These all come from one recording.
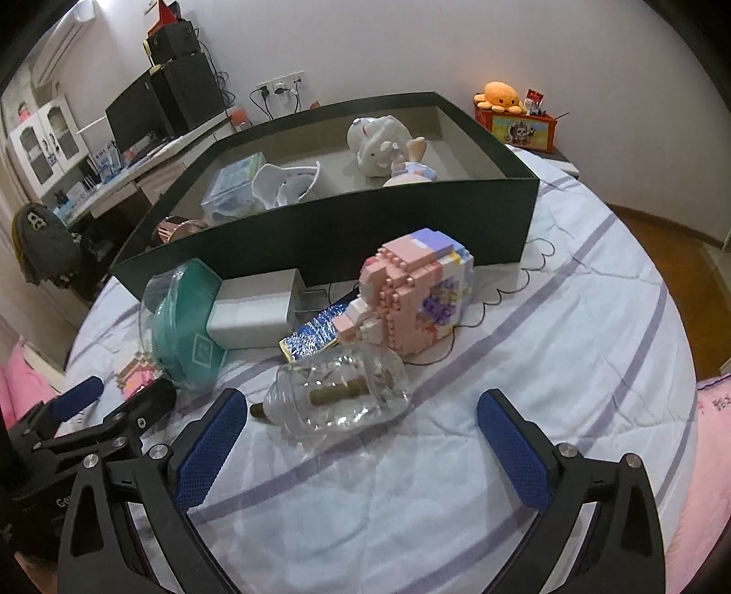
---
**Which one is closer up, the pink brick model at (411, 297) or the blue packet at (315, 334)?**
The pink brick model.

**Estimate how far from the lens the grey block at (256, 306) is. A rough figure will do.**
Roughly 0.14 metres.

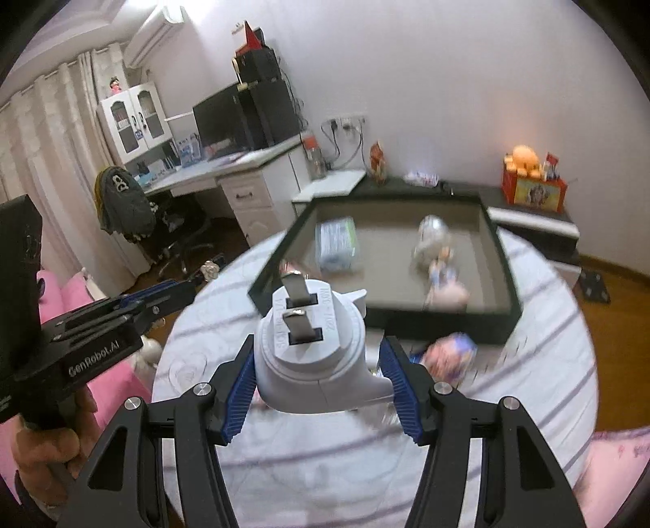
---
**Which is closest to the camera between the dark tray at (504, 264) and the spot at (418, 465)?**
The spot at (418, 465).

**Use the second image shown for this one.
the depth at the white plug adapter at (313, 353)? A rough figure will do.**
Roughly 0.07 metres.

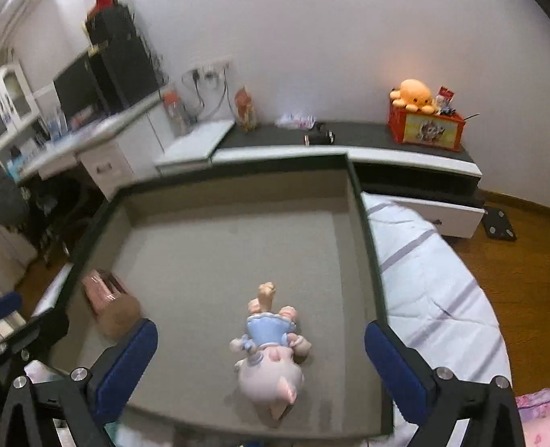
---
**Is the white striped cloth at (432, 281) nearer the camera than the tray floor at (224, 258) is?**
Yes.

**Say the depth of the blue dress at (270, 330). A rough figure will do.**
Roughly 0.15 metres.

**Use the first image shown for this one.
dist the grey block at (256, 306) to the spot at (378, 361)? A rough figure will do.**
Roughly 0.07 metres.

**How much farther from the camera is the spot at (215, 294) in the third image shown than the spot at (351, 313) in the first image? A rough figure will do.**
0.10 metres.

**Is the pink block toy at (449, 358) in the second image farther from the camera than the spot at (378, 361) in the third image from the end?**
Yes.

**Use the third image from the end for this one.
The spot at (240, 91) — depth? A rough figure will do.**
Roughly 0.96 metres.

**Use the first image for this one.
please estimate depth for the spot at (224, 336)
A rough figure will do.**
Roughly 0.14 metres.

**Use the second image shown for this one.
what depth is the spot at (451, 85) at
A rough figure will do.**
Roughly 0.82 metres.

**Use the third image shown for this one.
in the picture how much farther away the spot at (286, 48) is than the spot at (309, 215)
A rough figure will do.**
Roughly 0.69 metres.

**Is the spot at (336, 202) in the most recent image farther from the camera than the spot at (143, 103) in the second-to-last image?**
No.

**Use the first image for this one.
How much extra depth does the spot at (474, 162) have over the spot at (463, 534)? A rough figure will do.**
Roughly 0.11 metres.

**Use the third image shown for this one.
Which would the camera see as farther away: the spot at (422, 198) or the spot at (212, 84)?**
The spot at (212, 84).

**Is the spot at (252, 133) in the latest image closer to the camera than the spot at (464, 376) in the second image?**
No.

